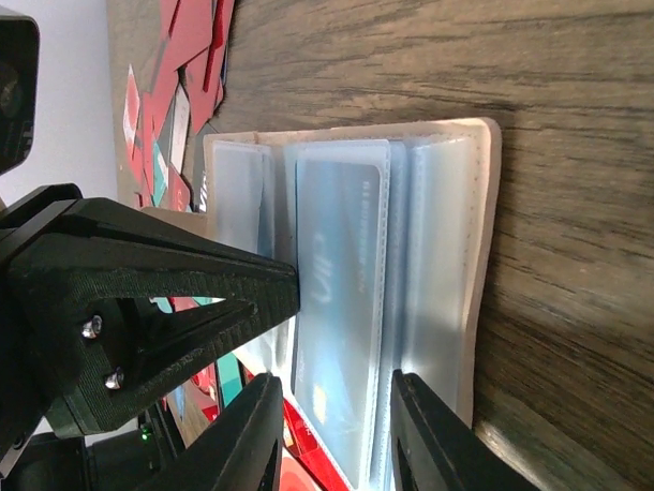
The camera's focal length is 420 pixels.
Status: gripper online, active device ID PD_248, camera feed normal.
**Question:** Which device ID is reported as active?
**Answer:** PD_248

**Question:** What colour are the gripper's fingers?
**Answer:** Black

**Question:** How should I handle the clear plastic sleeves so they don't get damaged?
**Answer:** Gently, without pulling or creasing them

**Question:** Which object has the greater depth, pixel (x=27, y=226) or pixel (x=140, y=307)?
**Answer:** Pixel (x=140, y=307) is more distant.

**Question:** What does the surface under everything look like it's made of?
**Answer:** It looks like wood, or something with a wood-grain finish.

